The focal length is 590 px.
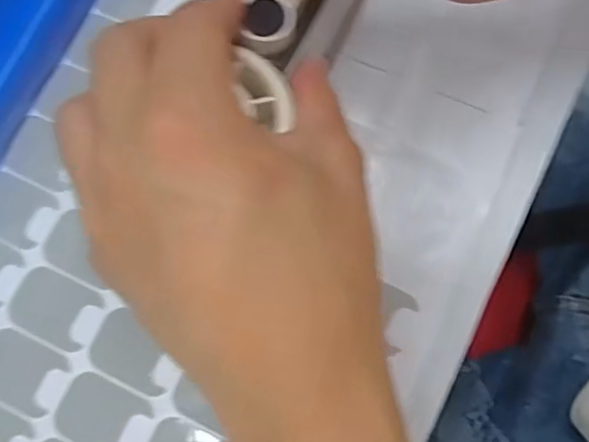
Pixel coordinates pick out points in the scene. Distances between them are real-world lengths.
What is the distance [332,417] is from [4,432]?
148 mm

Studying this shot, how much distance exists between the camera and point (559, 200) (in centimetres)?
42.1

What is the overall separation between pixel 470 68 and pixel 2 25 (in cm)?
20.4

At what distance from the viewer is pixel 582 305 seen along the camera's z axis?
0.394m

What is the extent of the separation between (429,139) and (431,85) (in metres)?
0.022

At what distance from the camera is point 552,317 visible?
401 millimetres

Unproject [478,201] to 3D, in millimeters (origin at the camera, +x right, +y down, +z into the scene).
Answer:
(75, -8, 239)

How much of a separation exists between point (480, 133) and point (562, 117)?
1.46 inches

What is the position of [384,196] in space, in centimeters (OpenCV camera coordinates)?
(3.7, -1.0, 24.1)

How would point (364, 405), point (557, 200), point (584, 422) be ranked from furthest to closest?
point (557, 200)
point (584, 422)
point (364, 405)

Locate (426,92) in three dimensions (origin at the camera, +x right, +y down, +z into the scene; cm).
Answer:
(5.5, -5.3, 24.3)

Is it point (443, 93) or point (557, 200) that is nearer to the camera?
point (443, 93)

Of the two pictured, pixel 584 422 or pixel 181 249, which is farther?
pixel 584 422

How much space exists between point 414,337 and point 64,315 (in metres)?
0.136

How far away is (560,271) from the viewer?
425 millimetres

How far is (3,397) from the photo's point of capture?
22.8cm

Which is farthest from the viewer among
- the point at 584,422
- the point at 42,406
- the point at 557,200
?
the point at 557,200

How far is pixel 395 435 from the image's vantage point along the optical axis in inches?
5.60

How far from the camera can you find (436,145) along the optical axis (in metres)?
0.242

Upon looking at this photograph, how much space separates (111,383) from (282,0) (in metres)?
0.153

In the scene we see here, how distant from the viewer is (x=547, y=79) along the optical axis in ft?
0.807

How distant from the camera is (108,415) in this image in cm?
22.5

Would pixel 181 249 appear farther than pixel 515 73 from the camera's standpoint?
No
